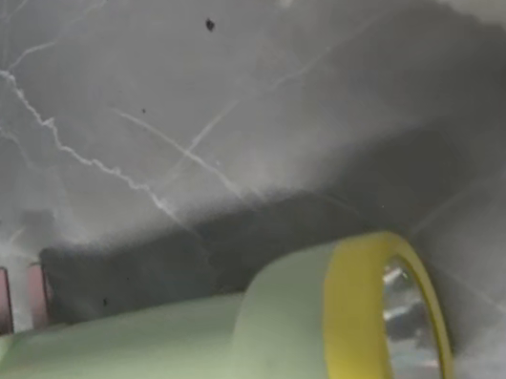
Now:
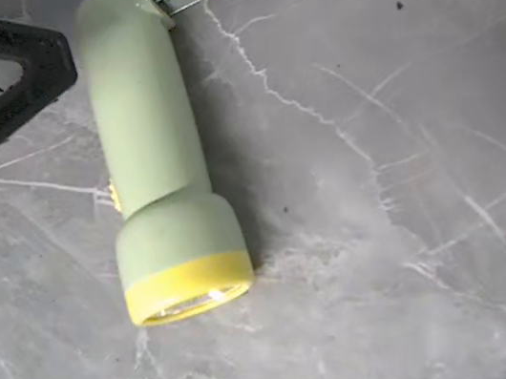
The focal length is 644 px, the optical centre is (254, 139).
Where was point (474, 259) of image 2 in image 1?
hidden
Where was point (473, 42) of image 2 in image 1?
[307, 74]
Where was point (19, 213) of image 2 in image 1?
out of view
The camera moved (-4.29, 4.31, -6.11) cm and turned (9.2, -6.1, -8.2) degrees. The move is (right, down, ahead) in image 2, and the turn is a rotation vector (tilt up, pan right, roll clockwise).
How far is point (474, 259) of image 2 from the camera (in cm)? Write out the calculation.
Same point in image 1: hidden, so can't triangulate
Depth ≈ 20.7 cm
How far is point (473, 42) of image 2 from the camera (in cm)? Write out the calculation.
Same point in image 1: (307, 74)
Lens distortion: small, but non-square pixels can throw off triangulation
Depth ≈ 21.4 cm
